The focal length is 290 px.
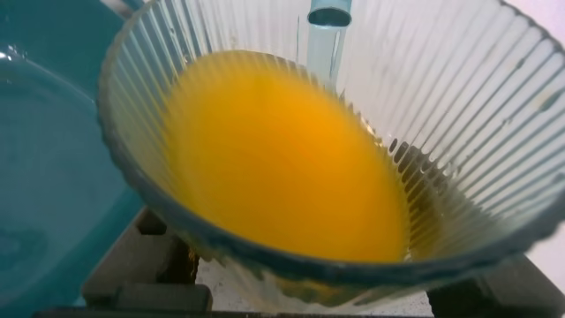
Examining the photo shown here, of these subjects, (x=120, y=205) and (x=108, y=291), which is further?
(x=120, y=205)

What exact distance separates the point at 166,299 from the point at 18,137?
0.203m

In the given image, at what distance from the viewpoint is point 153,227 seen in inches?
3.18

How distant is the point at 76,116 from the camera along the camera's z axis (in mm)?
208

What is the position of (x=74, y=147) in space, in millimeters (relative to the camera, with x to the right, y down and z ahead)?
(-146, -10, 201)

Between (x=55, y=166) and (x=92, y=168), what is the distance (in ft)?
0.072

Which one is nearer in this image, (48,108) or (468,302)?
(468,302)

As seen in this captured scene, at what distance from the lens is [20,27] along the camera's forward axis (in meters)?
0.191

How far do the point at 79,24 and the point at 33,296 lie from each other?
169 millimetres

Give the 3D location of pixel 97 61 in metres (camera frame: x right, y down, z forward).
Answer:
(-0.129, -0.071, 0.200)

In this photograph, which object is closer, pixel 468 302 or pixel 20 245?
pixel 468 302

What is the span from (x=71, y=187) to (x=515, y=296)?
23.1cm

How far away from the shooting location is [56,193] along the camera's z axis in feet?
0.607

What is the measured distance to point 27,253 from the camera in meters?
0.166

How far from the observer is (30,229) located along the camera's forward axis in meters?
0.172

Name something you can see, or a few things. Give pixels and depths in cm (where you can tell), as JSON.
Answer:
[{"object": "cup", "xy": [459, 132]}, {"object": "teal dish", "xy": [44, 159], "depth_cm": 19.1}, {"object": "liquid", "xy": [282, 159]}]

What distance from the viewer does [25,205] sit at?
17.6 centimetres

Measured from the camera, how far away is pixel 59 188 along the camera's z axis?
18.7cm
